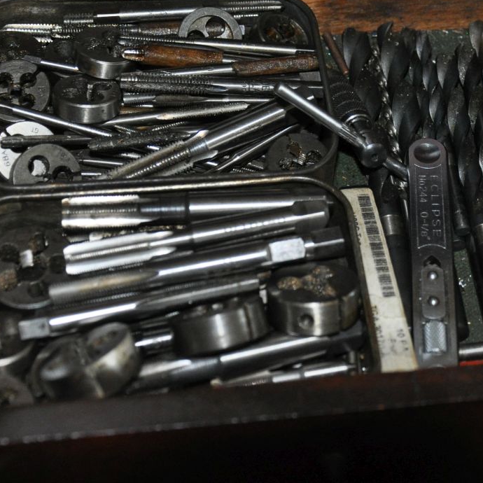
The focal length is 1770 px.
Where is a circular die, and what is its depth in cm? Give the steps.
Position in the image: (91, 365)
Opposite edges: (39, 384), (135, 346)
Size in the image = √((135 − 39)² + (384 − 346)²) = 103 px
Actual size ≈ 2.7 cm
Distance = focal length × actual size / size in the image = 1770 × 2.7 / 103 = 46.4 cm
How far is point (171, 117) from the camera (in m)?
0.540
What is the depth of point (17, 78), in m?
0.535
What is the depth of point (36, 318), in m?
0.470
